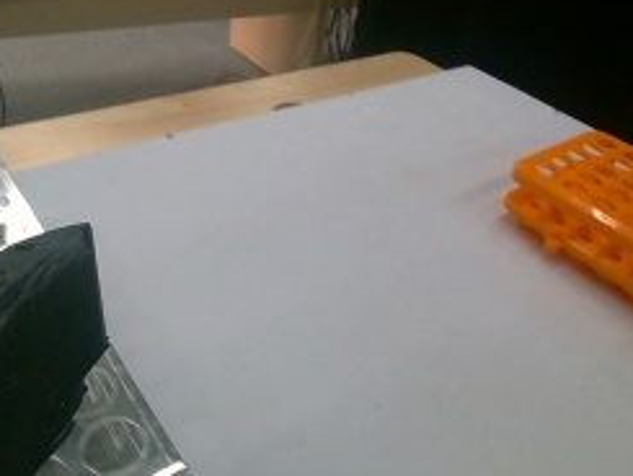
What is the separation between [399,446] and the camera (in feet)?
0.870

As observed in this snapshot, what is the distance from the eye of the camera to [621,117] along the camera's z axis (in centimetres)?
115.3

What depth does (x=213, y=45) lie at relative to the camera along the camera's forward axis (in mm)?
2385

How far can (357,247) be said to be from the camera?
0.378 metres

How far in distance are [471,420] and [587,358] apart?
9.5 cm

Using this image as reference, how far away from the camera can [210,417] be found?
26.3 cm

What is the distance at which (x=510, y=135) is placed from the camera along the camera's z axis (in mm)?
545

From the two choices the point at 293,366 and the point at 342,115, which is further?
the point at 342,115

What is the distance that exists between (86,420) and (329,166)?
0.311 m

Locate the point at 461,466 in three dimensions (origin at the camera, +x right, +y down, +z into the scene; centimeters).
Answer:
(6.8, 10.7, 26.2)

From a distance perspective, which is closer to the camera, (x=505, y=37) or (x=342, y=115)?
(x=342, y=115)

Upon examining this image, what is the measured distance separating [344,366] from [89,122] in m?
0.339

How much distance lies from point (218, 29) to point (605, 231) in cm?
240.8

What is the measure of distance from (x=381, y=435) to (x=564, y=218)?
0.228 metres

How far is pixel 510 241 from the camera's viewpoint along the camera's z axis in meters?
0.407

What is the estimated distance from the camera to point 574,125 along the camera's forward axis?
1.908 ft

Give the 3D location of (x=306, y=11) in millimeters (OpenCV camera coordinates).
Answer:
(-35, -776, 1906)

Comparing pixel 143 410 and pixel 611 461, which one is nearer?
pixel 143 410

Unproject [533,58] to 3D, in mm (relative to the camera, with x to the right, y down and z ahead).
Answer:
(507, -420, 1298)

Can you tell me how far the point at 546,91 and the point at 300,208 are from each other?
42.86 inches

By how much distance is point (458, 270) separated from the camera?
375mm

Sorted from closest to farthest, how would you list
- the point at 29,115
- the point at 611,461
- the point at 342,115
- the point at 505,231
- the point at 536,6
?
the point at 611,461, the point at 505,231, the point at 342,115, the point at 536,6, the point at 29,115

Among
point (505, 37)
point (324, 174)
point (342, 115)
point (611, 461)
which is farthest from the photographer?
point (505, 37)
